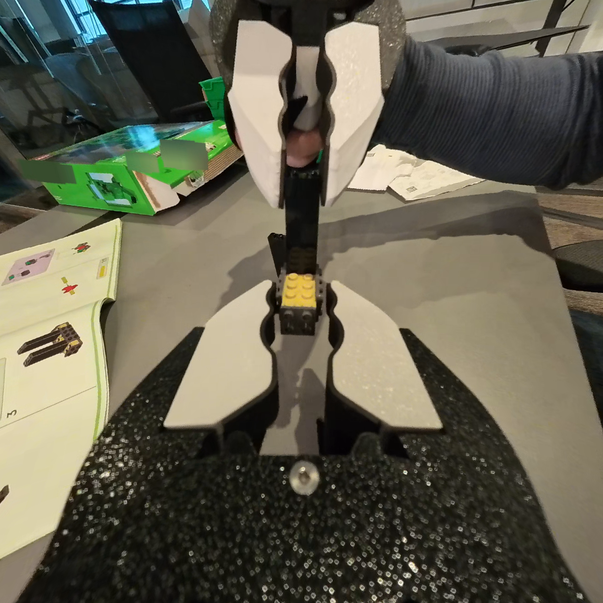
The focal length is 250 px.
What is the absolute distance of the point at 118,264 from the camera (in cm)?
31.6

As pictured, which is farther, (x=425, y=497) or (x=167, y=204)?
(x=167, y=204)

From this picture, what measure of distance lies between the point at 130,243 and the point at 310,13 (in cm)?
33.4

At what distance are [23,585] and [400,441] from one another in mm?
205

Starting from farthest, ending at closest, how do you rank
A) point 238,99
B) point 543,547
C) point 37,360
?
point 37,360 → point 238,99 → point 543,547

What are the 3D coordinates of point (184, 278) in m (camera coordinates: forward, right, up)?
(0.281, -0.129, 0.025)

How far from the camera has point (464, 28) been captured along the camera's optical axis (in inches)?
96.04

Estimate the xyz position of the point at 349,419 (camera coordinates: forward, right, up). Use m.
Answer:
(0.071, 0.013, -0.033)

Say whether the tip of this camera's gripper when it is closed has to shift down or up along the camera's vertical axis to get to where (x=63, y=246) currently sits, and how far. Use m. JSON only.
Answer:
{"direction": "up", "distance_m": 0.069}

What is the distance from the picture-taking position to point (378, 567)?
39mm

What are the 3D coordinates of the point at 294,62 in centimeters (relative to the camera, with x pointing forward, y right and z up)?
(12.0, -0.3, 11.4)

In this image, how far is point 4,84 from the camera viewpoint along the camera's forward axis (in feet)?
8.57

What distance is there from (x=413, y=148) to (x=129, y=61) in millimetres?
1261

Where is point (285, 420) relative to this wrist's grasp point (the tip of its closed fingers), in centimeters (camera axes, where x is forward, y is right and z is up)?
(2.0, -1.1, -8.6)

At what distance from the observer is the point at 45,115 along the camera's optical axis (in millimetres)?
2815

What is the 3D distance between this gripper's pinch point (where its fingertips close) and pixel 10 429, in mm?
234

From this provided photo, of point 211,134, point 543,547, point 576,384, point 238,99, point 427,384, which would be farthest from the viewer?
point 211,134

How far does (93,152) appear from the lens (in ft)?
1.34

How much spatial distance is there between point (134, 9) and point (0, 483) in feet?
5.03

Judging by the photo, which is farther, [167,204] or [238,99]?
[167,204]

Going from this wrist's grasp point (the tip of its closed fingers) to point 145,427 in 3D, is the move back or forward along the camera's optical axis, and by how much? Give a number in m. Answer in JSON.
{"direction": "back", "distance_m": 0.082}

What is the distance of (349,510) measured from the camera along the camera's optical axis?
1.79 inches

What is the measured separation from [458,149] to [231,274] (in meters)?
0.25

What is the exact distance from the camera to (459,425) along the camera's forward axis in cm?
6.3

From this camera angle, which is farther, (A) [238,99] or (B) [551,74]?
(B) [551,74]

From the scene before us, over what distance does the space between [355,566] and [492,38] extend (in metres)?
0.98

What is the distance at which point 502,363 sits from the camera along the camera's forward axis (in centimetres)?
17.2
